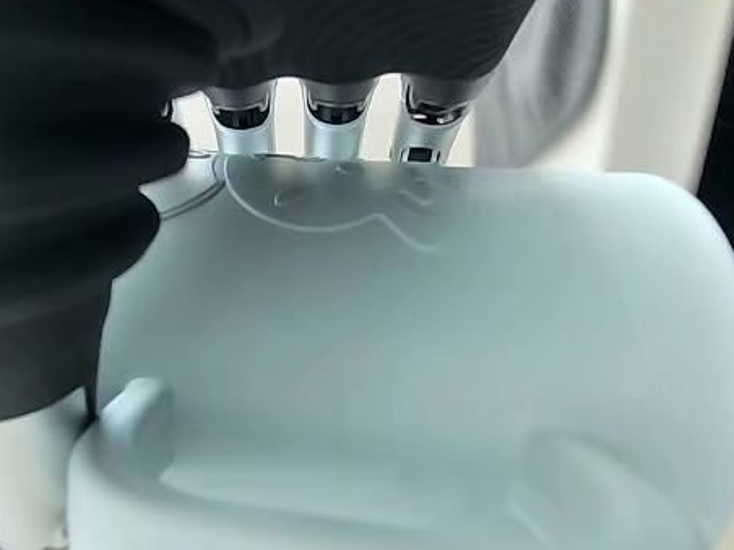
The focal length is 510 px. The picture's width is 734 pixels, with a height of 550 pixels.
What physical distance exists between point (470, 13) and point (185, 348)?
0.063 metres

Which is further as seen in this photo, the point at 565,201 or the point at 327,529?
the point at 565,201

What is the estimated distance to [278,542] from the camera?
0.209 ft

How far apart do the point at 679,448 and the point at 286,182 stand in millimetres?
79

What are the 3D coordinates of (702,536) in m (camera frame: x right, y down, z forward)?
(0.045, 0.036, 0.076)

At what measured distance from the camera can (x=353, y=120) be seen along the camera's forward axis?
0.122 metres

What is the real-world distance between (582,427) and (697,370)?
2.1 cm

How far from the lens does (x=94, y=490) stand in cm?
6.5

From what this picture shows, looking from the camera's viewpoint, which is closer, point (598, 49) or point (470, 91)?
point (470, 91)

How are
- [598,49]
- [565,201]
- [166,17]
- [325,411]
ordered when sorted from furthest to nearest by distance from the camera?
1. [598,49]
2. [565,201]
3. [325,411]
4. [166,17]

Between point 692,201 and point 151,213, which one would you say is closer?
point 151,213

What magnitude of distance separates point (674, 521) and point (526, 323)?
3.4cm

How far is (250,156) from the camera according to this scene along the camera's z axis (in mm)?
103

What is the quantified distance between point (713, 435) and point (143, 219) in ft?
0.303

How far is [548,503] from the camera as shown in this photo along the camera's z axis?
0.078 meters

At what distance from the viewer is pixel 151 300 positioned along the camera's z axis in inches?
3.20

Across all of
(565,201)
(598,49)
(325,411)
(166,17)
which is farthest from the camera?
(598,49)

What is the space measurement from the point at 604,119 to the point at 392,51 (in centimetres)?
21.0

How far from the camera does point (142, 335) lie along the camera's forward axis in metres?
0.079

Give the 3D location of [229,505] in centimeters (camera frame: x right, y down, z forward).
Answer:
(-1.9, 3.2, 6.7)

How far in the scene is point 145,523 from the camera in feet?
0.211

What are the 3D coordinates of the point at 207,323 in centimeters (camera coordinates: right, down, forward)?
(-2.7, 0.8, 8.2)

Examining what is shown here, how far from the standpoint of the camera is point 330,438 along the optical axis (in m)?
0.081
